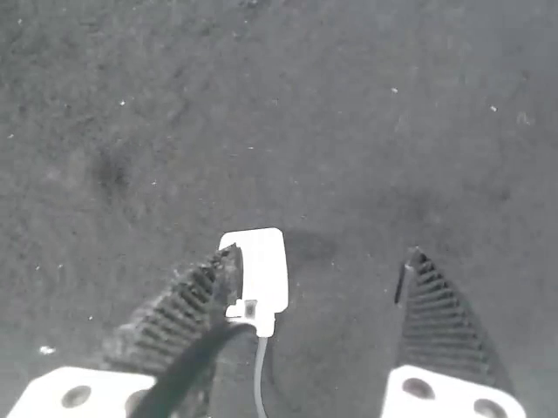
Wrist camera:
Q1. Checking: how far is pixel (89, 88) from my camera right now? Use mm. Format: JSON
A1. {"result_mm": 167}

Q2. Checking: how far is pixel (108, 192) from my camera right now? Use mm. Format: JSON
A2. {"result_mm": 184}

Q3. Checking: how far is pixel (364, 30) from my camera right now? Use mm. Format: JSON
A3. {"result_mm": 163}

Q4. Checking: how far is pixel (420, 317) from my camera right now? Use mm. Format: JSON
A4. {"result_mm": 95}

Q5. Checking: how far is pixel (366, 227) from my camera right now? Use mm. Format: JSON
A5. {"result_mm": 198}

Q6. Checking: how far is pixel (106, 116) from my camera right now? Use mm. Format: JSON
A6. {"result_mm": 171}

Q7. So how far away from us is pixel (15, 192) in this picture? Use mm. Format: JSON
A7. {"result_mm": 182}

